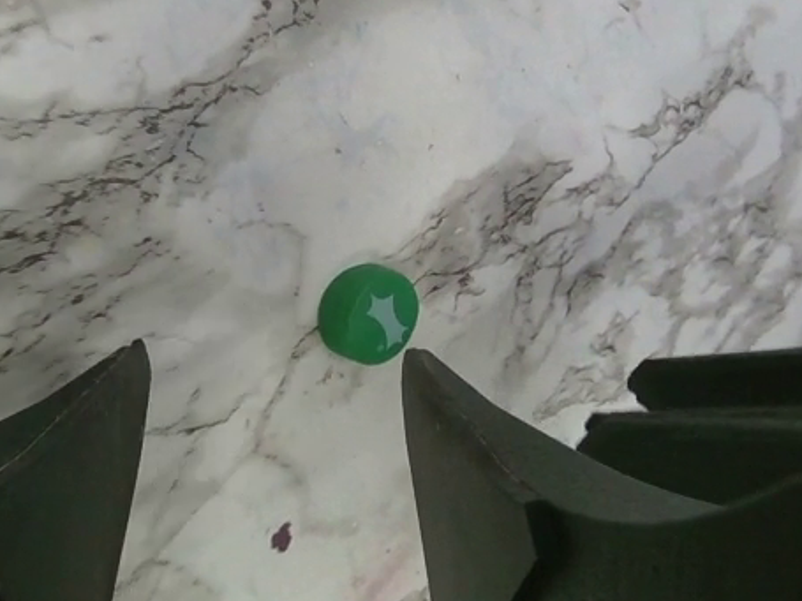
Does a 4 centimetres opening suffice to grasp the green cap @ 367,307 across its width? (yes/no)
Yes.
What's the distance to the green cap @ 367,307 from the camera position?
20.2 centimetres.
